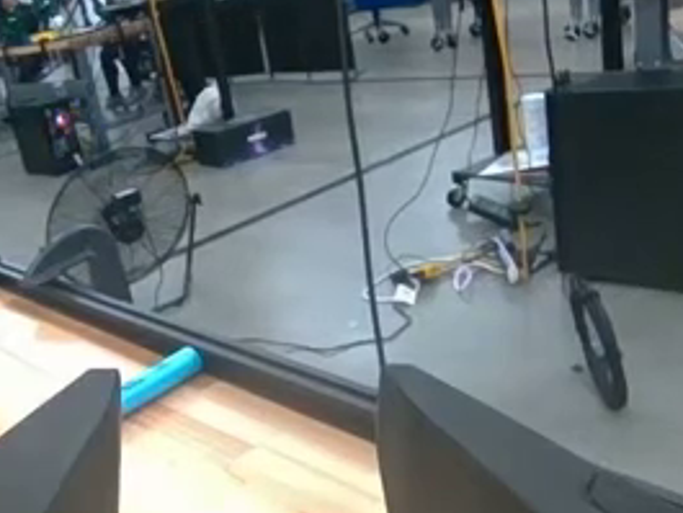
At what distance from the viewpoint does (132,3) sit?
189.78 inches

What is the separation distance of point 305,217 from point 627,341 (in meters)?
1.622

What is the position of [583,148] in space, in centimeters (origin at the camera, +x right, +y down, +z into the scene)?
(62.7, -28.9, 239.7)

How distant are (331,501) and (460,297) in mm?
2272

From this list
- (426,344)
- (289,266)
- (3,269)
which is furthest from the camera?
(289,266)

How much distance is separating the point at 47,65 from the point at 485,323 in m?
4.298

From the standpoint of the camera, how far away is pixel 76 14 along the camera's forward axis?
554.0 cm

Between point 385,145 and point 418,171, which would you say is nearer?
point 418,171

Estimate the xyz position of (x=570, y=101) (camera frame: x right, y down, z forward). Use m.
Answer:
(0.587, -0.408, 2.365)

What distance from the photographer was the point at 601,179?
239.3cm

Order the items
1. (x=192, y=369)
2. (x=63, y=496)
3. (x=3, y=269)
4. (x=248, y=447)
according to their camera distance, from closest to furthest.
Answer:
(x=63, y=496) → (x=248, y=447) → (x=192, y=369) → (x=3, y=269)

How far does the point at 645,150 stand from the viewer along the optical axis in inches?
90.39

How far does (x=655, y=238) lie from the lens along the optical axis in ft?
7.780

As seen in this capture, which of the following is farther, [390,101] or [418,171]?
[390,101]

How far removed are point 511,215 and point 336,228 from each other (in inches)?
29.23

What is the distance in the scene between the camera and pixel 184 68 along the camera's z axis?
504.8 centimetres

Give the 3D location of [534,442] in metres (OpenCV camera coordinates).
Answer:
(0.018, 0.018, 0.086)

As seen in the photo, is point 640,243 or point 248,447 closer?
point 248,447

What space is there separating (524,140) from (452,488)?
3476 millimetres

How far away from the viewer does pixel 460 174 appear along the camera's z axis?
11.256 ft

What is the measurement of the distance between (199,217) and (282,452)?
3433 mm

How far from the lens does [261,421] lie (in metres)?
0.481

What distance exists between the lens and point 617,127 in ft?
7.603
